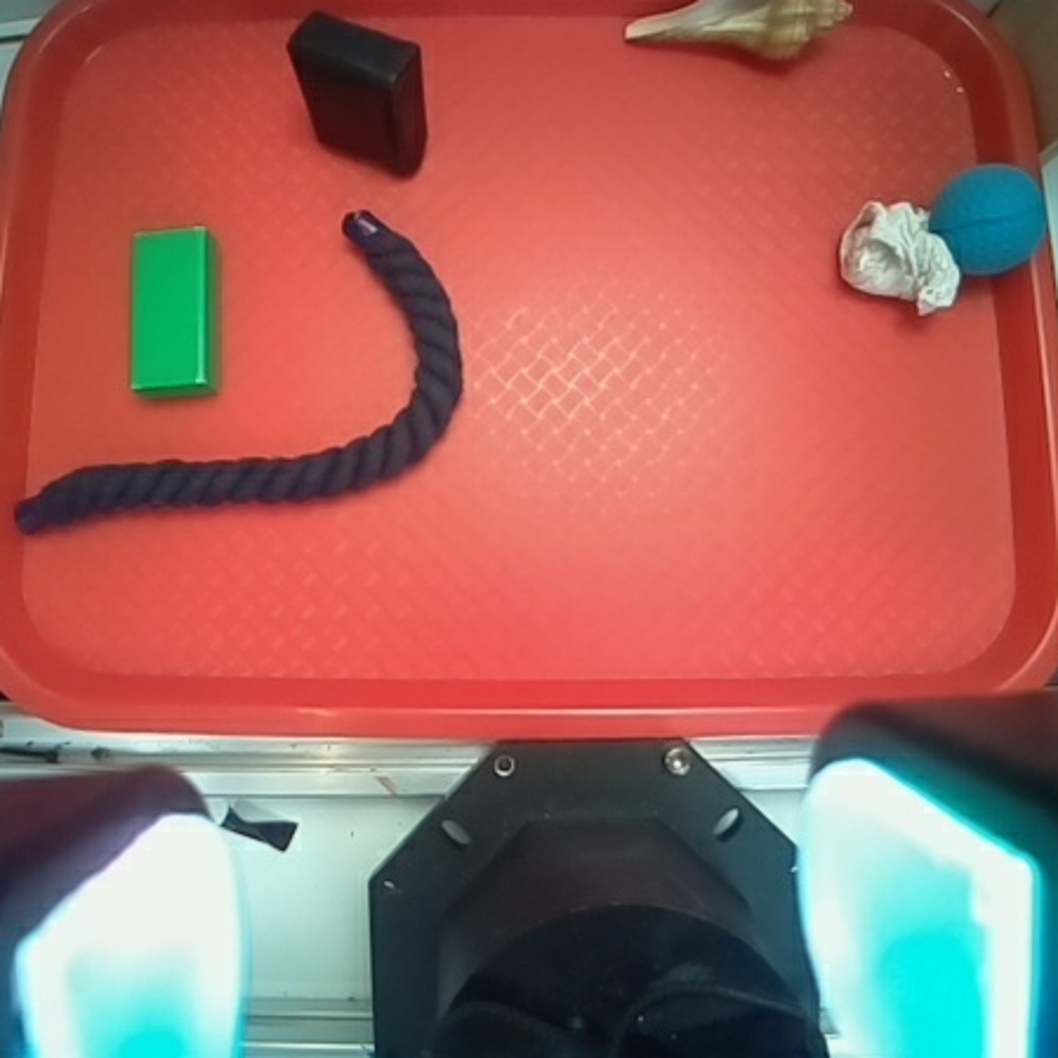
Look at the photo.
[request] How far back from the lens is the beige seashell at [745, 22]?
[reply] ~30.0 centimeters
[request] Quick check: width of the green block at [173, 309]?
[reply] ~3.2 centimeters
[request] To grasp the teal ball at [990, 220], what opening width is needed?
[reply] ~4.0 centimeters
[request] Range to the red tray at [519, 693]?
[reply] ~27.4 centimeters
